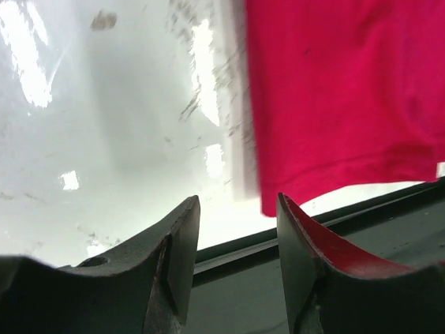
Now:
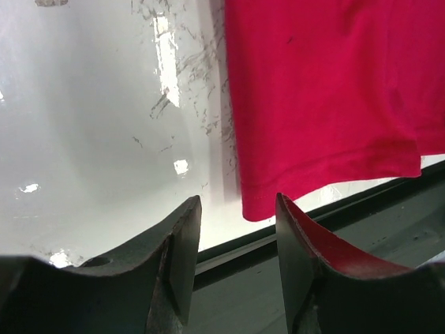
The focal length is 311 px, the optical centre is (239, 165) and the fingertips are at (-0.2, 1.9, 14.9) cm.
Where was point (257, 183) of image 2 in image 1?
[273, 182]
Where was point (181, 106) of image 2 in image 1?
[206, 111]
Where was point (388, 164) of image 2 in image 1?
[405, 169]
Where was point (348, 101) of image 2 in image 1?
[364, 107]
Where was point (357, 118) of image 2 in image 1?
[374, 124]
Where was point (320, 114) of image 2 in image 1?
[337, 119]
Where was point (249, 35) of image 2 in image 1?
[268, 49]
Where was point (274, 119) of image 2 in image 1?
[291, 124]
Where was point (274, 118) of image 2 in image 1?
[292, 123]
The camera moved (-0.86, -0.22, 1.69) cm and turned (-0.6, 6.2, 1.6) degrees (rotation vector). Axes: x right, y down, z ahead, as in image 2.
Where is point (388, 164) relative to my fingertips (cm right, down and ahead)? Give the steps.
Match in image 1: (405, 169)
Lens distortion: small
With the camera's turn undone = (405, 169) rotated by (0.6, -6.2, -1.6) degrees = (364, 162)
Shift in x = 364 - 388 = -24 px
Pixels from centre = 364 - 239 = 125 px
Depth = (focal length × move right - pixels from centre × move ahead) / shift = (311 × (-0.86) - 125 × 1.69) / (-24) = (-267.46 - 211.25) / (-24) = -478.71 / (-24) = 19.9 cm
Right of the camera = (x - centre x) × depth / focal length = (388 - 239) × 19.9 / 311 = 9.5 cm
Down from the camera = (y - centre y) × depth / focal length = (164 - 165) × 19.9 / 311 = -0.1 cm
Offset = (right, down, depth) - fingertips = (9.5, -0.1, 19.9) - (-0.2, 1.9, 14.9) = (9.7, -2.0, 5.0) cm
Would the fingertips close on that exact spot? no
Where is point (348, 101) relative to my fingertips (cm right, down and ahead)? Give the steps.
Match in image 1: (364, 107)
Lens distortion: small
With the camera's turn undone = (364, 107) rotated by (0.6, -6.2, -1.6) degrees = (325, 103)
Shift in x = 325 - 348 = -23 px
Pixels from centre = 325 - 239 = 86 px
Depth = (focal length × move right - pixels from centre × move ahead) / shift = (311 × (-0.86) - 86 × 1.69) / (-23) = (-267.46 - 145.34) / (-23) = -412.8 / (-23) = 17.9 cm
Right of the camera = (x - centre x) × depth / focal length = (348 - 239) × 17.9 / 311 = 6.3 cm
Down from the camera = (y - centre y) × depth / focal length = (101 - 165) × 17.9 / 311 = -3.7 cm
Offset = (right, down, depth) - fingertips = (6.3, -3.7, 17.9) - (-0.2, 1.9, 14.9) = (6.5, -5.6, 3.0) cm
Would the fingertips close on that exact spot? no
